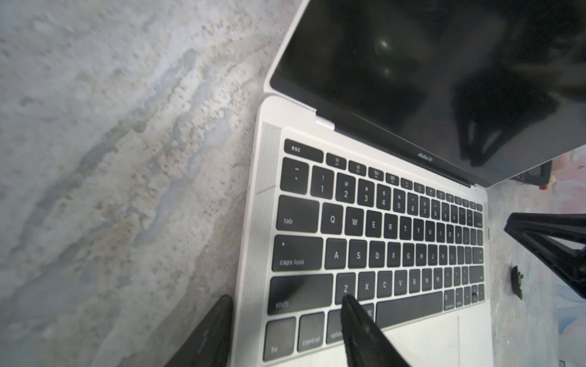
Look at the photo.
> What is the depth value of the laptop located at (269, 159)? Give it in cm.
10.3 cm
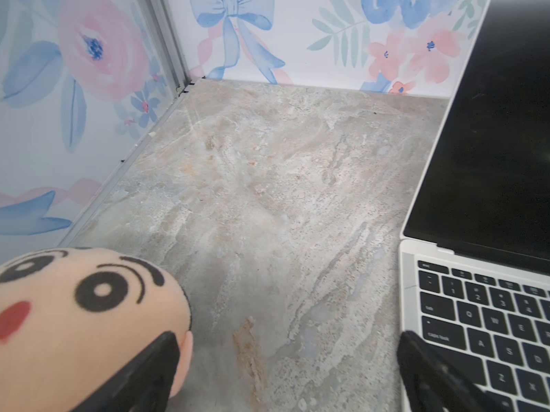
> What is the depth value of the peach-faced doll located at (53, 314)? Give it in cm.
11.6 cm
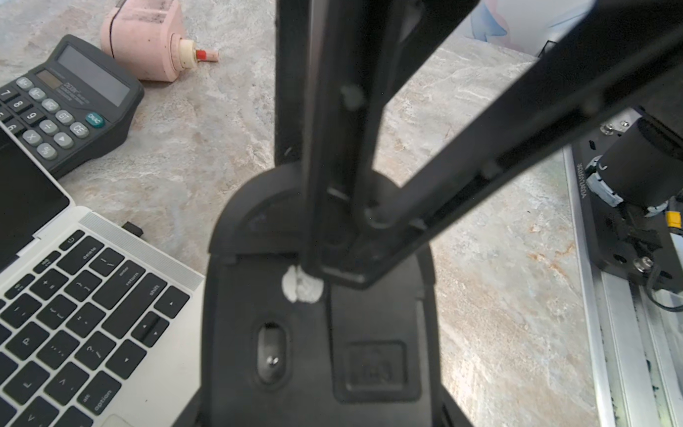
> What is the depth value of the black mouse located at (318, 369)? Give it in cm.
7.1 cm
